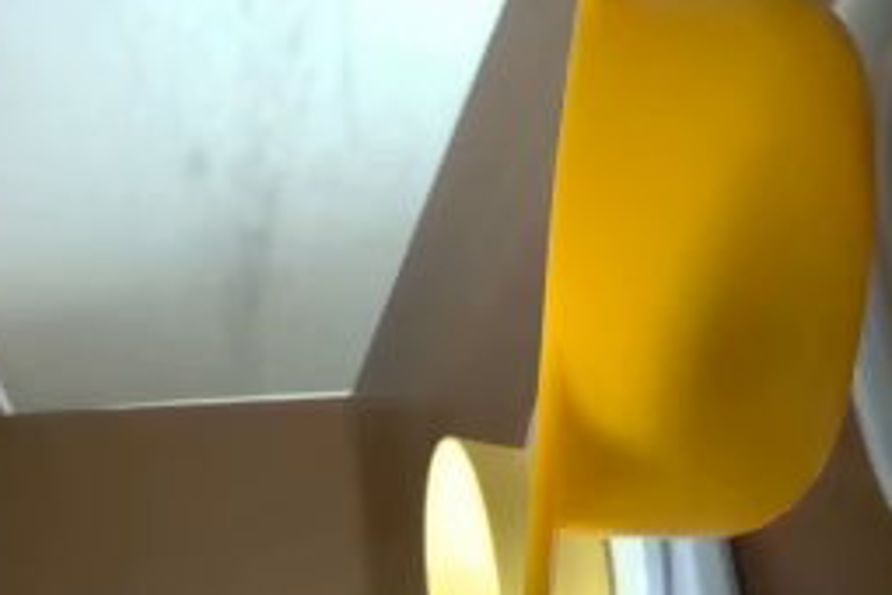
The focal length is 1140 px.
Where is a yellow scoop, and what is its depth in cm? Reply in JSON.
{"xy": [718, 190], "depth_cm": 10.8}
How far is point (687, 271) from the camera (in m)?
0.107
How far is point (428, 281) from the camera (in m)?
0.894
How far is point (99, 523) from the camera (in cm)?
119.7
